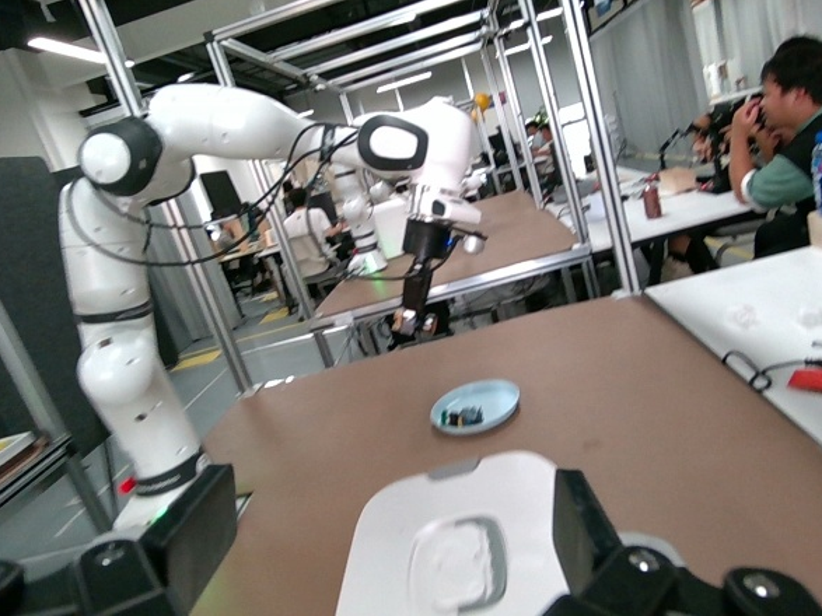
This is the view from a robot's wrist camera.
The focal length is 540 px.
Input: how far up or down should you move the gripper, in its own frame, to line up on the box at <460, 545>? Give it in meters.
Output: down by 0.243
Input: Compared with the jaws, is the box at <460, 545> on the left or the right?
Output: right
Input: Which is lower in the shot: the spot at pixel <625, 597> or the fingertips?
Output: the spot at pixel <625, 597>
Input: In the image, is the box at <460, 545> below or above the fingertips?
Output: below
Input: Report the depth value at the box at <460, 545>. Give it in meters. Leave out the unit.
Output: 0.535
